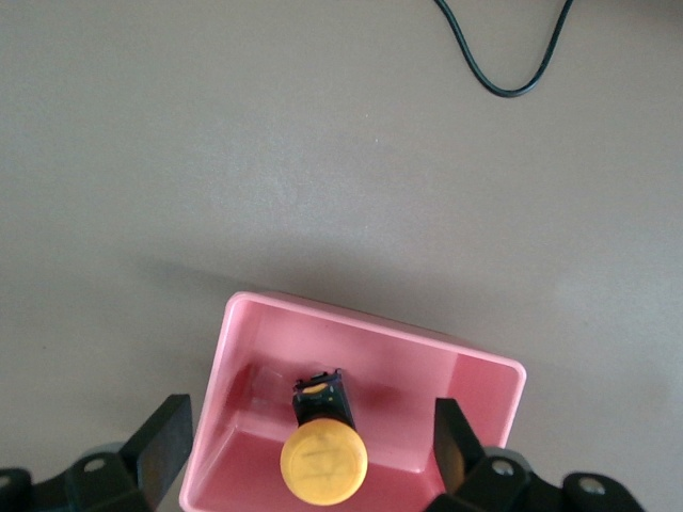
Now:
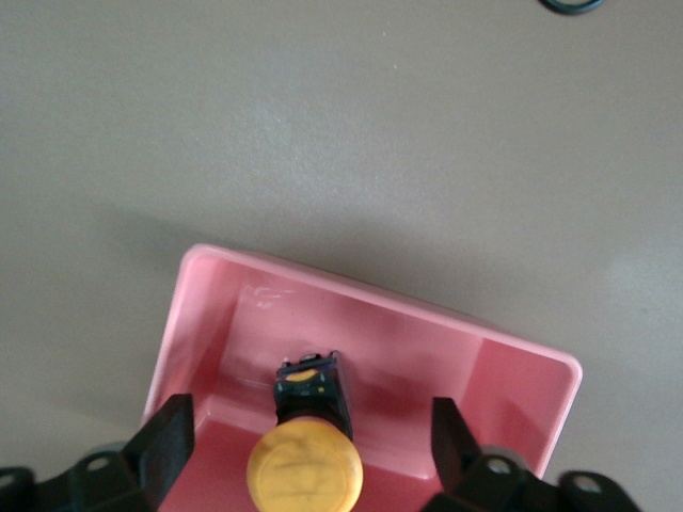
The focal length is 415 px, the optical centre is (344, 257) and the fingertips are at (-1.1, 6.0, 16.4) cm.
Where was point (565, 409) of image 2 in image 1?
[516, 404]
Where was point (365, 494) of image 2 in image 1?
[367, 481]
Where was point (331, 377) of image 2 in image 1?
[338, 388]
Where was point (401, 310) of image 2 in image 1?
[391, 335]
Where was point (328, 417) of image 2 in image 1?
[338, 418]
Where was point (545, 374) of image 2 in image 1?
[504, 379]
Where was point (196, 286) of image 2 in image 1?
[234, 324]
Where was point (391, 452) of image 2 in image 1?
[387, 451]
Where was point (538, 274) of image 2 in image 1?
[499, 298]
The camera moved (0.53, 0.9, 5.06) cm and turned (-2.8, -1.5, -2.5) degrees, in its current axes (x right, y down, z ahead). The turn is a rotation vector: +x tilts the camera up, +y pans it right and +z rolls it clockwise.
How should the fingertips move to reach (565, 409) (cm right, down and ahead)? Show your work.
In image 1: (516, 404)
Lens distortion: small
Without the rotation = (516, 404) rotated by (2.8, 1.5, 2.5) degrees = (520, 391)
Parallax in x = 520 - 565 = -45 px
Pixels from centre = 520 - 344 = 176 px
Depth = (focal length * move right - pixels from centre * move ahead) / parallax = (415 * 0.53 - 176 * 5.06) / (-45) = (219.95 - 890.56) / (-45) = -670.61 / (-45) = 14.9 cm
Right of the camera = (x - centre x) * depth / focal length = (565 - 344) * 14.9 / 415 = 7.9 cm
Down from the camera = (y - centre y) * depth / focal length = (409 - 257) * 14.9 / 415 = 5.5 cm
From the fingertips = (right, down, depth) - fingertips = (7.9, 5.5, 14.9) - (-1.1, 6.0, 16.4) = (9.0, -0.5, -1.5) cm
Is that point where the fingertips would close? no
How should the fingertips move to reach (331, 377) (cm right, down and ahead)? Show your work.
In image 1: (338, 388)
Lens distortion: small
Without the rotation = (338, 388) rotated by (2.8, 1.5, 2.5) degrees = (344, 366)
Parallax in x = 344 - 331 = 13 px
Pixels from centre = 344 - 344 = 0 px
Depth = (focal length * move right - pixels from centre * move ahead) / parallax = (415 * 0.53 - 0 * 5.06) / 13 = (219.95 - 0) / 13 = 219.95 / 13 = 16.9 cm
Right of the camera = (x - centre x) * depth / focal length = (331 - 344) * 16.9 / 415 = -0.5 cm
Down from the camera = (y - centre y) * depth / focal length = (377 - 257) * 16.9 / 415 = 4.9 cm
From the fingertips = (right, down, depth) - fingertips = (-0.5, 4.9, 16.9) - (-1.1, 6.0, 16.4) = (0.6, -1.1, 0.5) cm
Is that point where the fingertips would close? maybe
